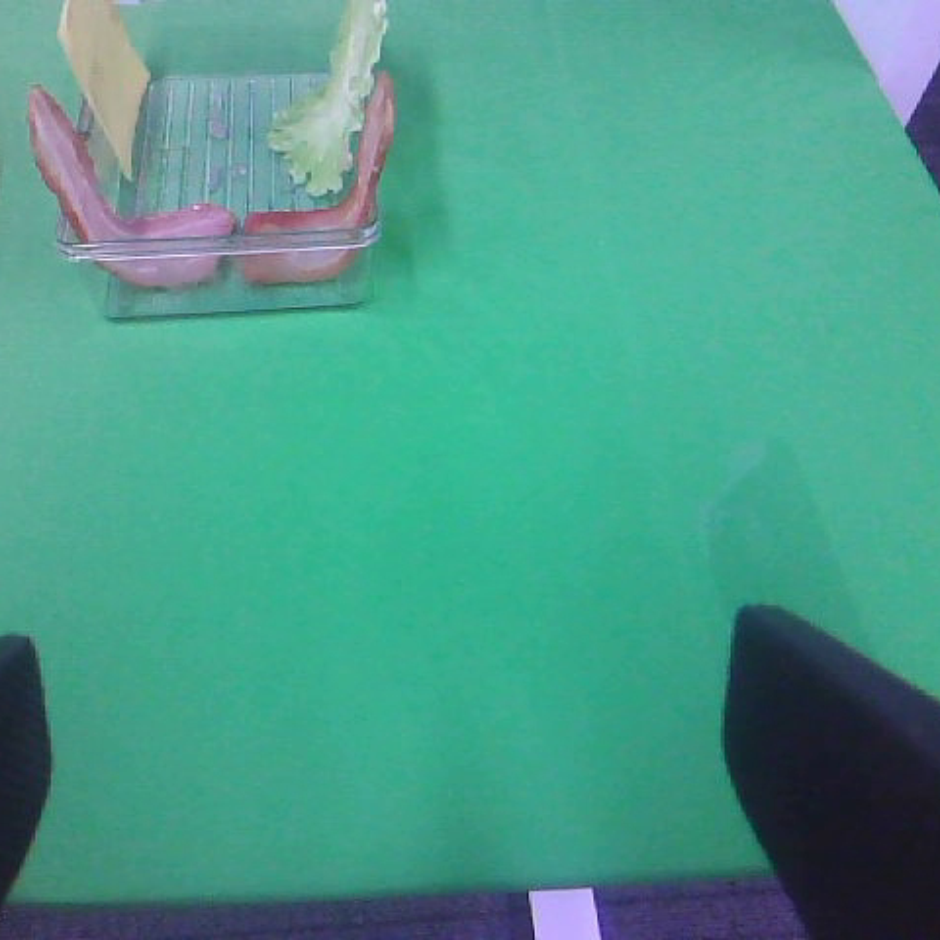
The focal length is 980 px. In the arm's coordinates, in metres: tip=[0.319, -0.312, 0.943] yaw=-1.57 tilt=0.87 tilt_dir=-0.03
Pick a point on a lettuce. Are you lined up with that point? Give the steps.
Lettuce: pixel (337, 96)
Where the gripper would land, going straight down: (332, 865)
Gap right in the image ≈ 0.000 m
Gap up in the image ≈ 0.349 m
Image right, in the arm's axes = (cos(yaw), sin(yaw)) = (cos(-1.57), sin(-1.57)) = (0.001, -1.000)
Image up, in the arm's axes = (-sin(yaw), cos(yaw)) = (1.000, 0.001)
Move = gap right × image right + gap up × image up = 0.000 × (0.001, -1.000) + 0.349 × (1.000, 0.001) = (0.349, 0.000) m
Goal = tip + move = (0.319, -0.312) + (0.349, 0.000) = (0.668, -0.312) m
Length of the move = √(0.349² + 0.000²) = 0.349 m
Lined up (within 0.02 m)? 0.349 ≥ 0.02, so no
